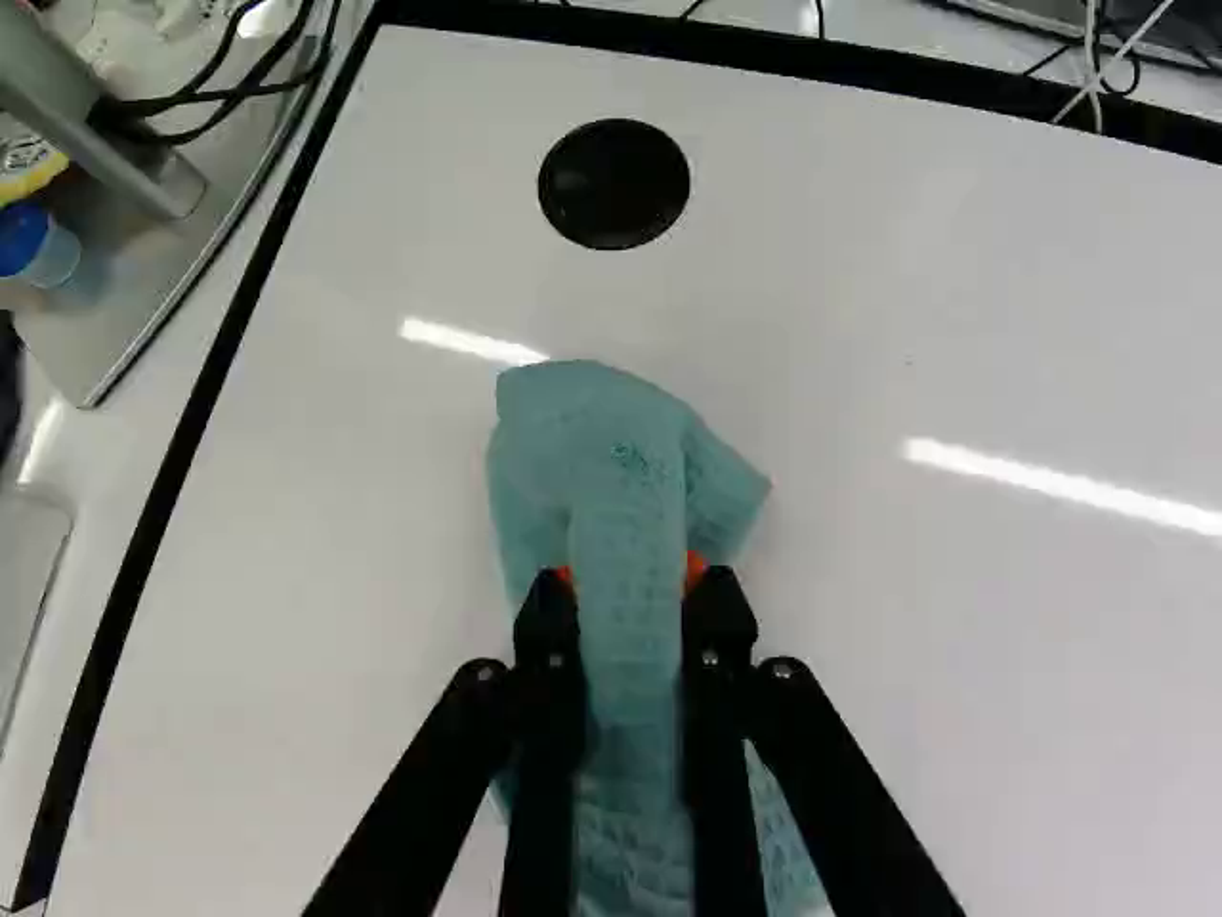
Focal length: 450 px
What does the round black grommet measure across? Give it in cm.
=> 9.0 centimeters.
